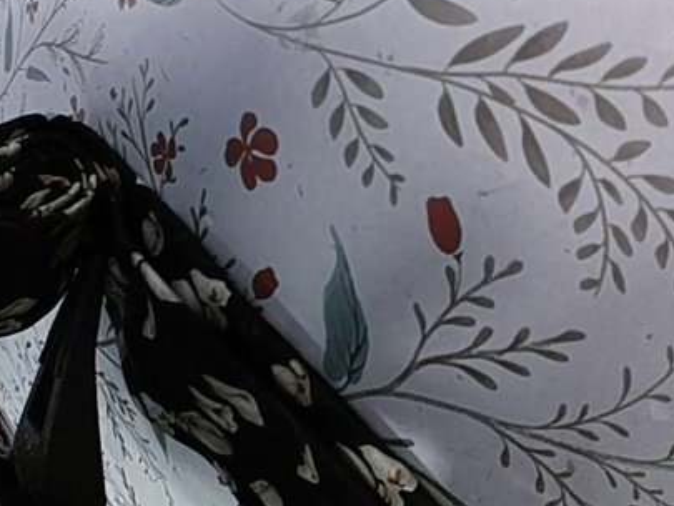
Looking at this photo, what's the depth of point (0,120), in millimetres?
The camera is 238 mm from point (0,120).
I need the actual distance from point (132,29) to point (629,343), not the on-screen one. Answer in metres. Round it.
Around 0.14 m, point to point.
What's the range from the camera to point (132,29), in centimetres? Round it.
Looks like 14 cm.
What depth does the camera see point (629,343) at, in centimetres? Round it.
I'd say 7 cm.
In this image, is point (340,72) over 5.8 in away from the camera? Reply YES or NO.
NO
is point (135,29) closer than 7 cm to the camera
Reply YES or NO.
NO
